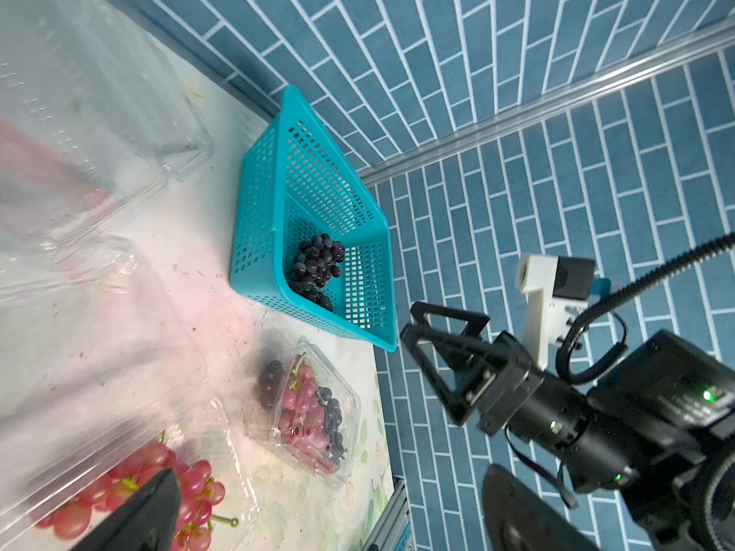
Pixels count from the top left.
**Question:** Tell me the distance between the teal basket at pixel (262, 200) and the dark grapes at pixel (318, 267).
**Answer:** About 151 mm, straight-line.

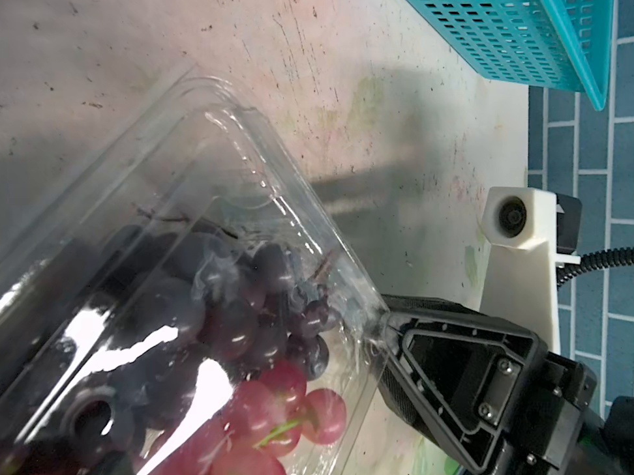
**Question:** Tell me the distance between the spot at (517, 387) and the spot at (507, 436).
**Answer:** About 21 mm, straight-line.

